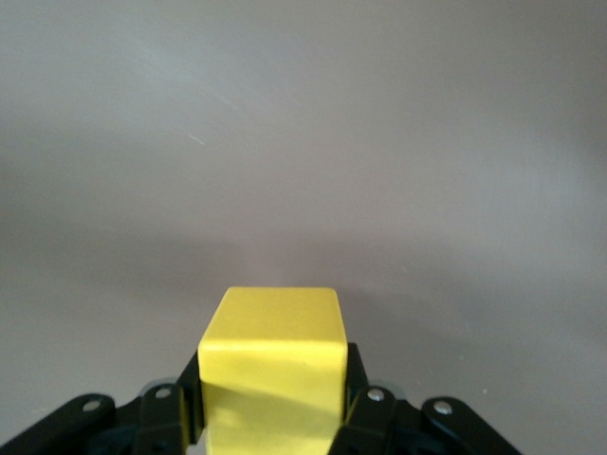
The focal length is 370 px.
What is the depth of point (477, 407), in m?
0.29
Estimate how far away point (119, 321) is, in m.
0.28
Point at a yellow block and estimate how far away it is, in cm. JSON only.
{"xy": [272, 348], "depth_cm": 12.2}
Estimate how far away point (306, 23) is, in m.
0.24
